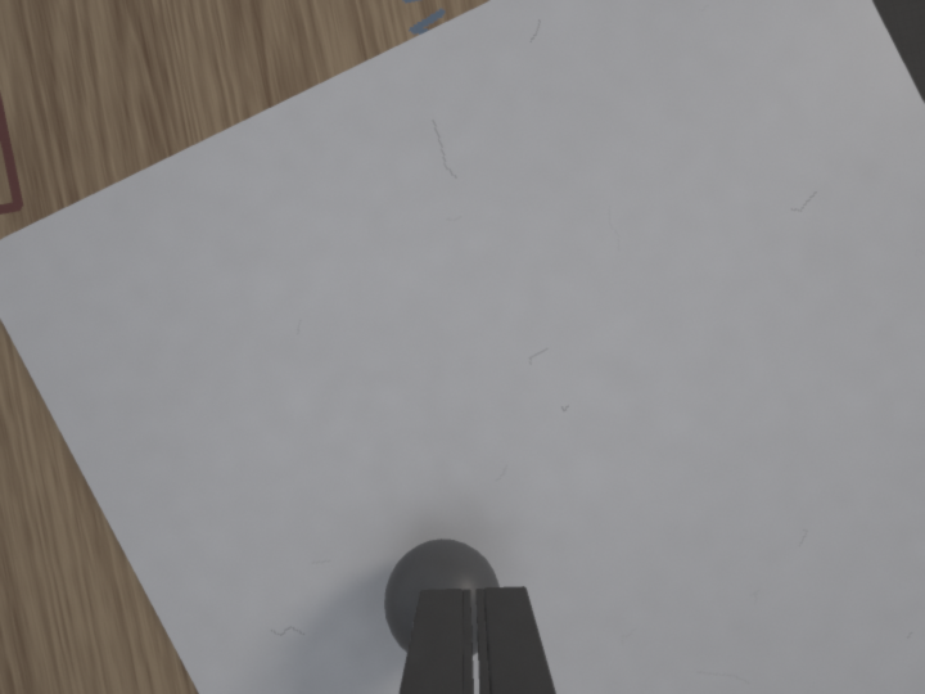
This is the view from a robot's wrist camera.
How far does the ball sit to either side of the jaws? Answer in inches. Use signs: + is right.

-0.4

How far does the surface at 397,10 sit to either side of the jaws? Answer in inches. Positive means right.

-1.0

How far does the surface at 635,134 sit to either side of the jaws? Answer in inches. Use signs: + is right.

+2.6

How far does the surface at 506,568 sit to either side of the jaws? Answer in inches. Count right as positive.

+0.6

